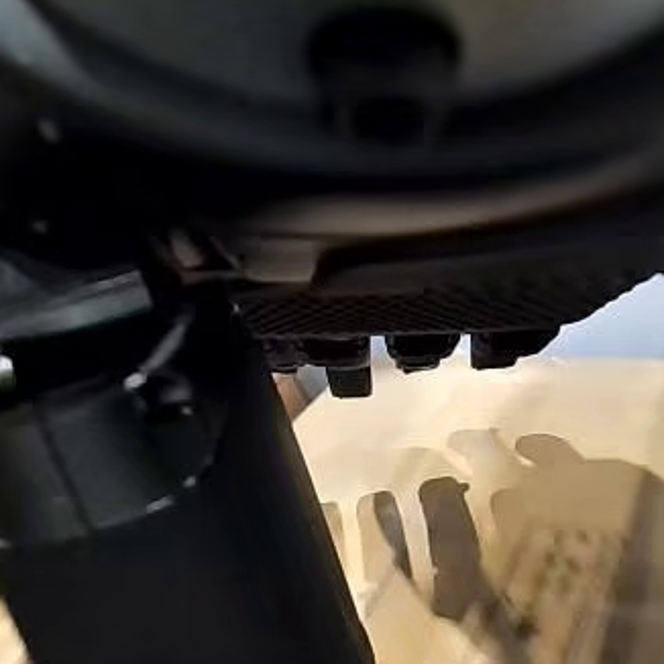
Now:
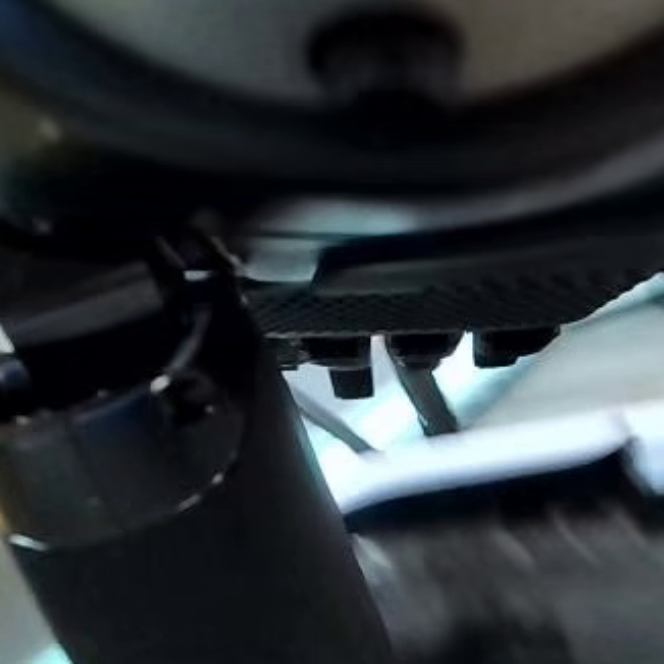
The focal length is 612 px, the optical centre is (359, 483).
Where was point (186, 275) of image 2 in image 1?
on the gripper
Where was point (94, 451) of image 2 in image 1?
on the gripper
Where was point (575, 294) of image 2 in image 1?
on the gripper
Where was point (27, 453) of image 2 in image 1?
on the gripper
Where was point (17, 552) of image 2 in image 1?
on the gripper
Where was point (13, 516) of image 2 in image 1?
on the gripper
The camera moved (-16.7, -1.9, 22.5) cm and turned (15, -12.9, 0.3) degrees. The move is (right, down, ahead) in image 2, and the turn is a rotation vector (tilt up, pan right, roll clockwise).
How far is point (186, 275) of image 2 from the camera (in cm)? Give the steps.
Match in image 1: it moves with the camera, so can't triangulate
Depth by eye ≈ 6.5 cm
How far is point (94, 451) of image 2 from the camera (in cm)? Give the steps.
Match in image 1: it moves with the camera, so can't triangulate
Depth by eye ≈ 6.5 cm
